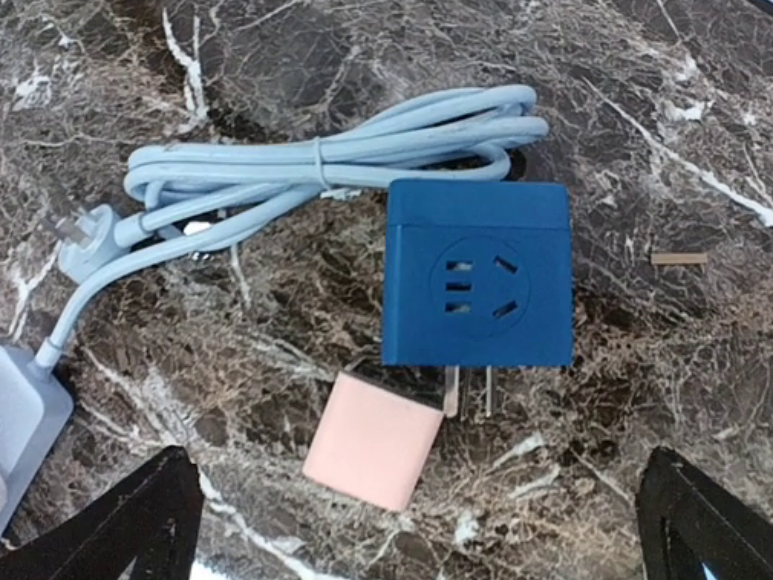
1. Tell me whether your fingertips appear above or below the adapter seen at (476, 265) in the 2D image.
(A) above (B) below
B
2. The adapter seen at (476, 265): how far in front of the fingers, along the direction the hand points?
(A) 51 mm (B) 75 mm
B
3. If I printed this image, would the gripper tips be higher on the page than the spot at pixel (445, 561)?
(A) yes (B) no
A
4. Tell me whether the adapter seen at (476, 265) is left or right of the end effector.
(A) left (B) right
B
